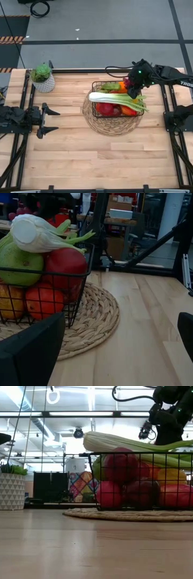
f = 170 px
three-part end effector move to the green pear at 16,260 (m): 0.16 to the left, 0.01 up, 0.18 forward
